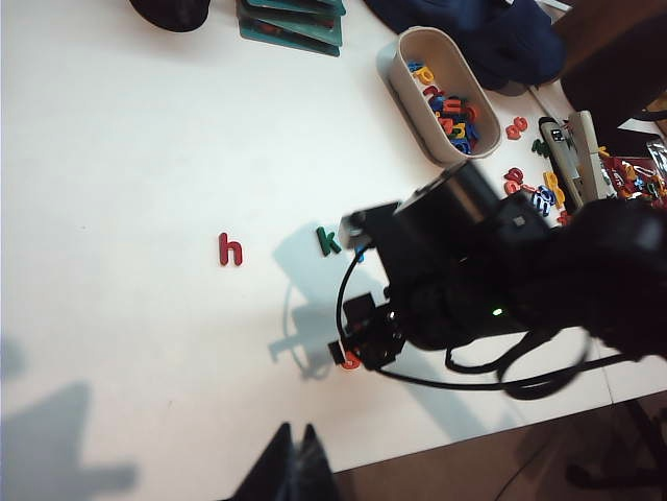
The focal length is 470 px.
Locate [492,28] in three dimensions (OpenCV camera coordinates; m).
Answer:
(0.201, -0.298, 0.636)

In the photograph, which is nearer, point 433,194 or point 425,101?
point 433,194

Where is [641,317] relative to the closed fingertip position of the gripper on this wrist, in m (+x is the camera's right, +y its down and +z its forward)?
(0.146, -0.008, 0.122)

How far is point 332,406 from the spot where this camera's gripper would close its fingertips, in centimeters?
38.3

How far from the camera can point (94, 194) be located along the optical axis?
421 mm

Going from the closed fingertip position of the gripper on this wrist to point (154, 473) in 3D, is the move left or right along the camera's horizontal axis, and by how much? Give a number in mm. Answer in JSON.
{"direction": "left", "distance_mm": 139}

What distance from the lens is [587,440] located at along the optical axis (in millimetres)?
1567

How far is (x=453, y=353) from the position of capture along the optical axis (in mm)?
543

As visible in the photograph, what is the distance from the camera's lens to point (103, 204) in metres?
0.422

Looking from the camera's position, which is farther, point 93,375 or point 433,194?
point 93,375

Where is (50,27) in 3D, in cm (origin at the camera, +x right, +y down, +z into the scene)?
(-27.7, -21.3, 44.9)

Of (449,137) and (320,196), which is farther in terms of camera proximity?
(449,137)

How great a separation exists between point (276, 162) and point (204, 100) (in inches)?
3.81

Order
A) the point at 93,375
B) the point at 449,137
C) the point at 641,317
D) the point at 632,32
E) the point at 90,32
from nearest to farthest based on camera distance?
the point at 641,317, the point at 93,375, the point at 90,32, the point at 449,137, the point at 632,32

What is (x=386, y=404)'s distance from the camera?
487 millimetres

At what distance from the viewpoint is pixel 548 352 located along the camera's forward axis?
61.0 cm

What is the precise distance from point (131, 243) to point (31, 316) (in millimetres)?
95

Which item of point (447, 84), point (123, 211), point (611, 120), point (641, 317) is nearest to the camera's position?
point (641, 317)

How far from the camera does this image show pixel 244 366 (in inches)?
17.08

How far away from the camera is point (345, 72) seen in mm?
606

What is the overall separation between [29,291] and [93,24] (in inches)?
10.75

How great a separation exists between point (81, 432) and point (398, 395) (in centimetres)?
29.1

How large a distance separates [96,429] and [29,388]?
58mm

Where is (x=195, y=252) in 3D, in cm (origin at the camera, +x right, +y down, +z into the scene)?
(-13.8, 0.0, 44.6)

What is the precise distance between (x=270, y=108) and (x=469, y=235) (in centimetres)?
34.2

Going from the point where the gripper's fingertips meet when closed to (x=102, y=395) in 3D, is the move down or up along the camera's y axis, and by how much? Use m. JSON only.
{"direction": "down", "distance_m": 0.076}

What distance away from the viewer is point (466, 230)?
27.2cm
